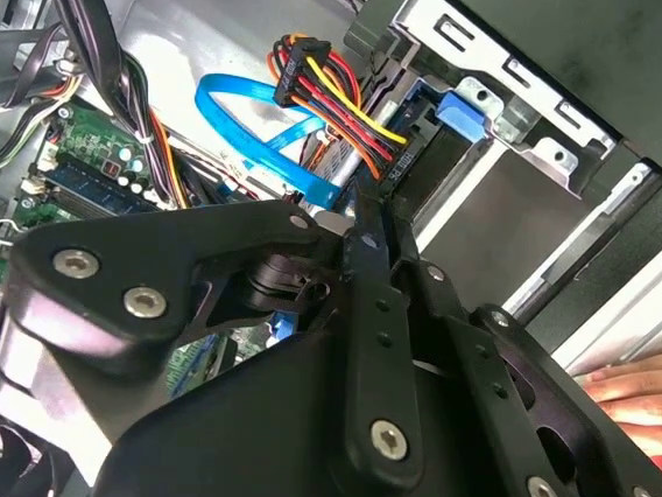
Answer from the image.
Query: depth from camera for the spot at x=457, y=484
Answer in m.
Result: 0.072 m.
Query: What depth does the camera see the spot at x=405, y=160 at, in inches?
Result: 6.1 in.
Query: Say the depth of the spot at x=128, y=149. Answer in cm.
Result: 29.5 cm.
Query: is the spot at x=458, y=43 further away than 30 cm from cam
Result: No.
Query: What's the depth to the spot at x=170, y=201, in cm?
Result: 28.6 cm.
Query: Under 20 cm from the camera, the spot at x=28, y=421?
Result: Yes.
